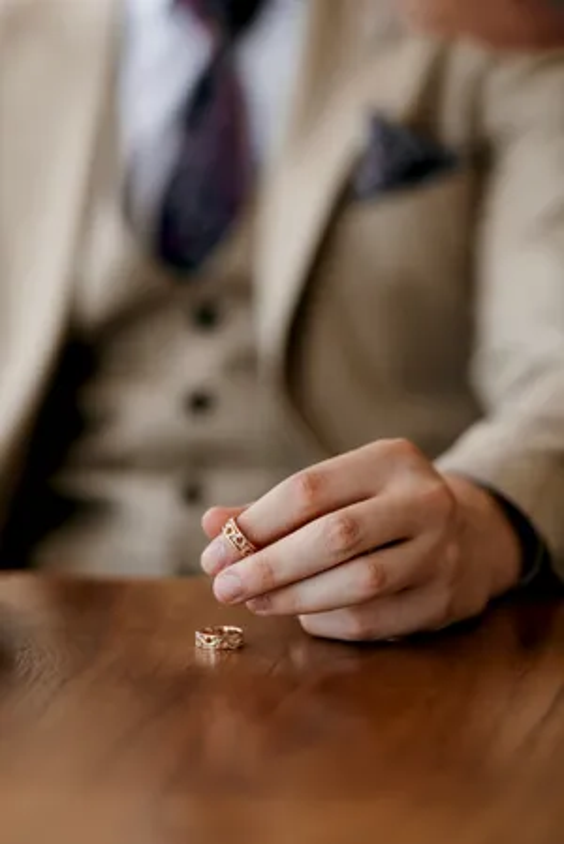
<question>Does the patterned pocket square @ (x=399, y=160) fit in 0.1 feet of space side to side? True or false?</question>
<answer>false</answer>
